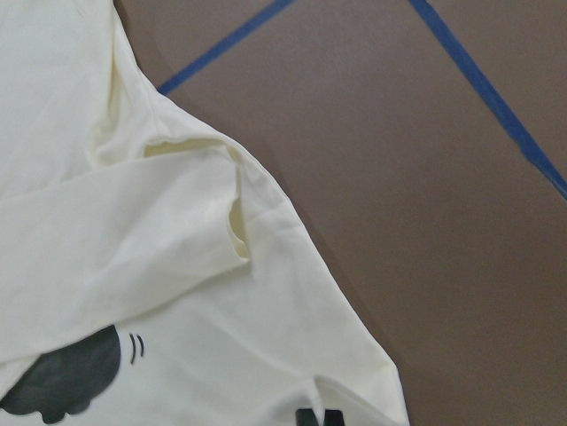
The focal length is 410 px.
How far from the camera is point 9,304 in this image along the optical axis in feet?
1.118

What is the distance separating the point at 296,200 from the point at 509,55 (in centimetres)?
16.7

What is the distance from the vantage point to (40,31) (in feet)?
1.231

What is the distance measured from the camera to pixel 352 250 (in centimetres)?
27.4

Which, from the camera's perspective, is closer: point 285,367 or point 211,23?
point 285,367

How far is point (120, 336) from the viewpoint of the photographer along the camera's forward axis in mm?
311

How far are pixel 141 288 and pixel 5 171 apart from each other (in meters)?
0.173

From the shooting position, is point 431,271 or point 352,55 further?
point 352,55

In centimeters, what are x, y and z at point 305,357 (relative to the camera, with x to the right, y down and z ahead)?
(1.4, 9.6, 27.2)

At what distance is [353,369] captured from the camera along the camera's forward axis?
0.858ft

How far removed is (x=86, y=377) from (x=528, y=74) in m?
0.378

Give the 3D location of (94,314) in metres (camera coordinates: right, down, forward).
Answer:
(-0.149, 0.080, 0.320)

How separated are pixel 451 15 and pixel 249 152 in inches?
6.58

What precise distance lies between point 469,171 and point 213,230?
17.9cm

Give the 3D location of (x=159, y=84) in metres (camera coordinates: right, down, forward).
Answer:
(-0.102, -0.103, 0.333)

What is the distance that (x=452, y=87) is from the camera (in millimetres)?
271

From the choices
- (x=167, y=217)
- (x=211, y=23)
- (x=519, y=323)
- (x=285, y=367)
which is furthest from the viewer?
(x=211, y=23)

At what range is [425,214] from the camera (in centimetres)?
26.5

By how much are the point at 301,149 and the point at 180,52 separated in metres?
0.134

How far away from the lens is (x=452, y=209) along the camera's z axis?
261mm

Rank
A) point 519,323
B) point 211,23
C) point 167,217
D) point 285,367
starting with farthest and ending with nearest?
point 211,23
point 167,217
point 285,367
point 519,323

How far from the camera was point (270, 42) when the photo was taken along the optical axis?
1.022 ft

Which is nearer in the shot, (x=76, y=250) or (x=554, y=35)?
(x=554, y=35)
